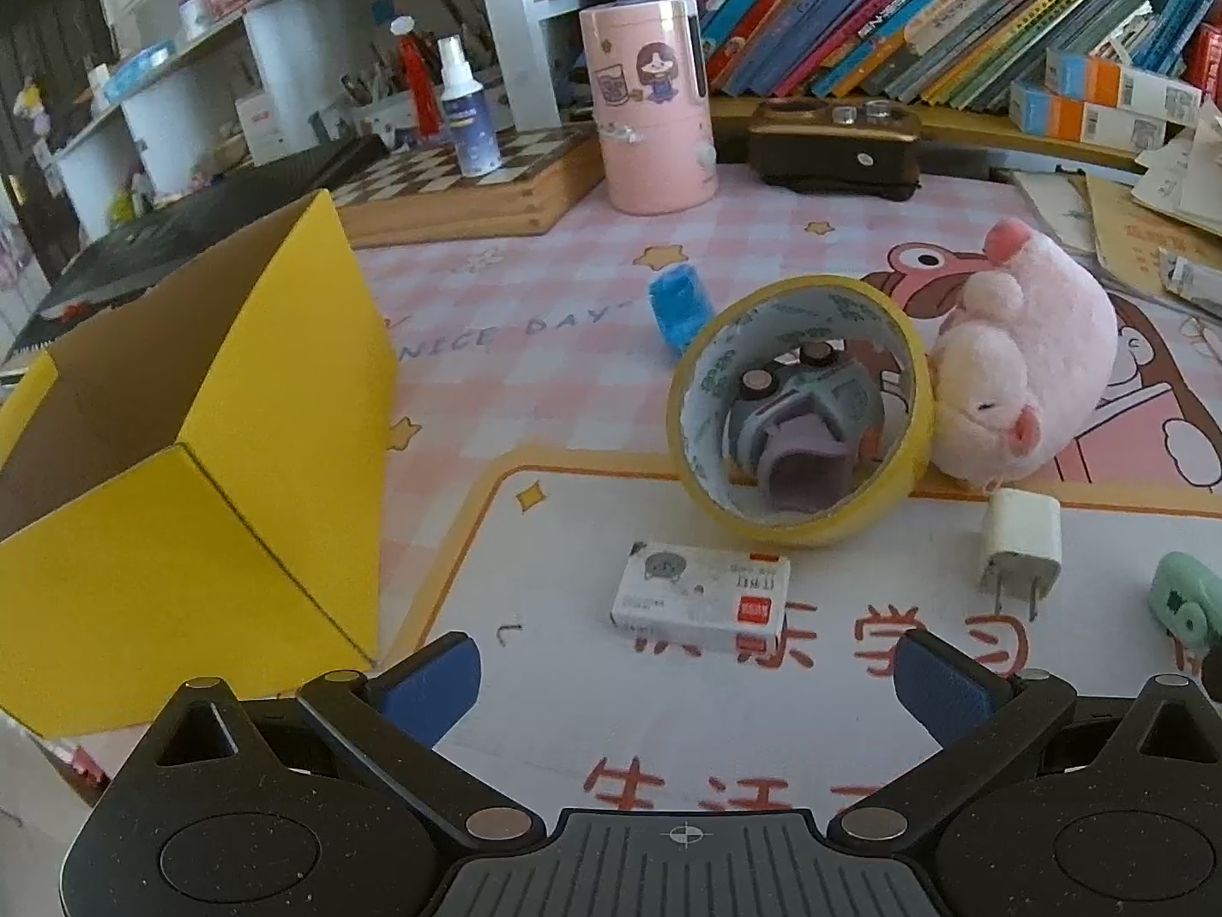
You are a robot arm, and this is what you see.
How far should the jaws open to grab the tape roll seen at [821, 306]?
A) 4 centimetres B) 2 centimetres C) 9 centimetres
C
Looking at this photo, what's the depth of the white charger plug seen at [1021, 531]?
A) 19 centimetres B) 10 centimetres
A
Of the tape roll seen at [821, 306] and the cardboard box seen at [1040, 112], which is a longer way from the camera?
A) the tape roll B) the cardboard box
B
